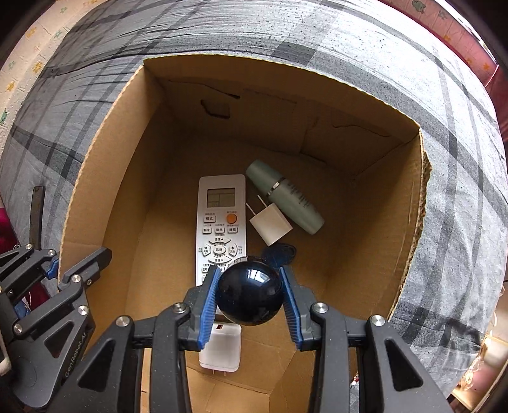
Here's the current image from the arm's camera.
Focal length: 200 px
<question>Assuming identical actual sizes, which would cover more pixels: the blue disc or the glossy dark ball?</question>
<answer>the glossy dark ball</answer>
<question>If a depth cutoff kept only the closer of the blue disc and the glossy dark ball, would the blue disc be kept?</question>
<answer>no</answer>
